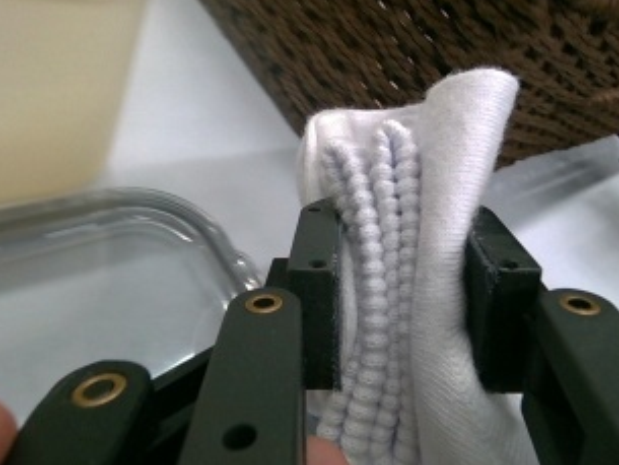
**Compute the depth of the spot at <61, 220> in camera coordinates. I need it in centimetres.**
14.3 cm.

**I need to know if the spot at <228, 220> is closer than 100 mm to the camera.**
No.

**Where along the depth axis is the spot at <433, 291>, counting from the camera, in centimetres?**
8.9 cm.

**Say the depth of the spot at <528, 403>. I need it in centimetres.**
7.2 cm.

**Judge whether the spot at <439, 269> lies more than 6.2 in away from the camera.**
No.

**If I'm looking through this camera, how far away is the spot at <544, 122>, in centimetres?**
26.1 cm.

